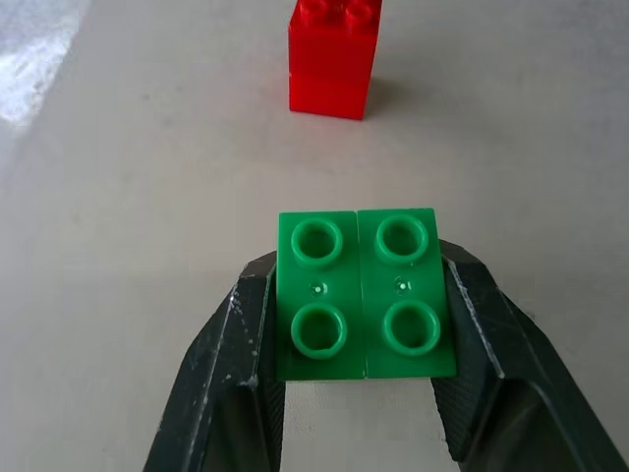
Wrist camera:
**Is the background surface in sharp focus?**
No, it's slightly blurry.

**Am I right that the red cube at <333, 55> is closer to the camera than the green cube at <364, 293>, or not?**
no

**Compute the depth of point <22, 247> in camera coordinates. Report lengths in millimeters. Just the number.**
128

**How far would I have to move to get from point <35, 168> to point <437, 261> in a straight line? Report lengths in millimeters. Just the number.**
149

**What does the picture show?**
A black gripper holds green toy bricks with round studs above a pale grey surface, with a red toy brick standing further away.

